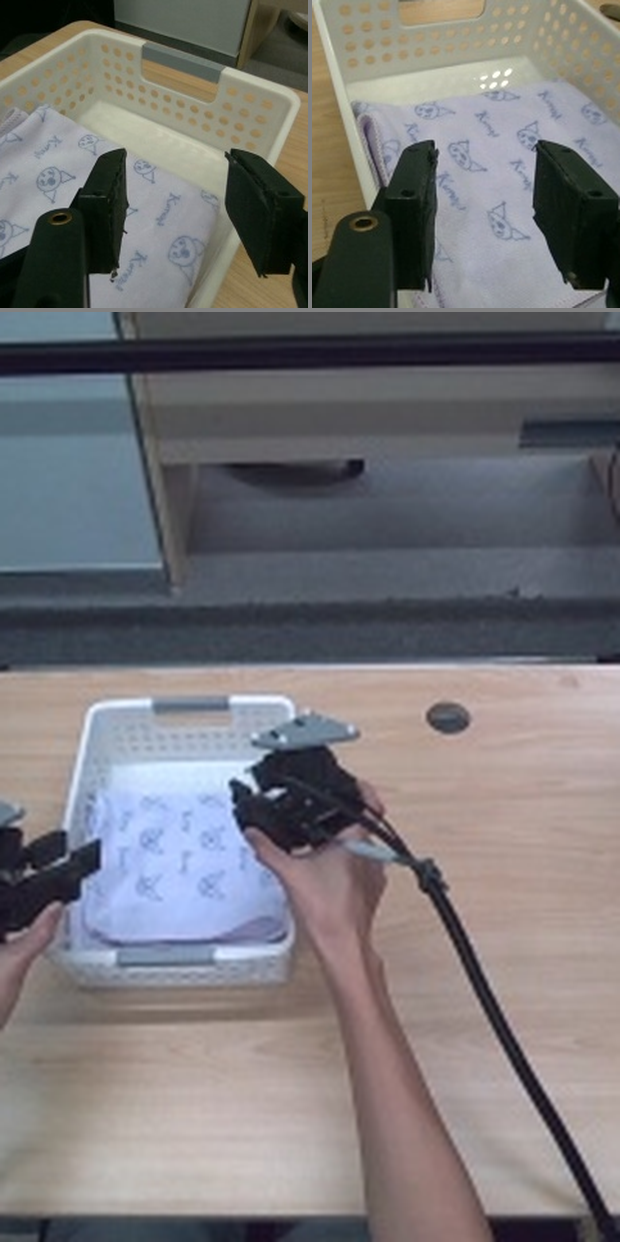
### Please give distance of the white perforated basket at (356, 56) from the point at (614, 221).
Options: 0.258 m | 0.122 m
0.258 m

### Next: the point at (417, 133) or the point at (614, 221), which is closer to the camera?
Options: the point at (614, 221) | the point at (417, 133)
the point at (614, 221)

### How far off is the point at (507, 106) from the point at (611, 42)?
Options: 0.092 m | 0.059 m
0.092 m

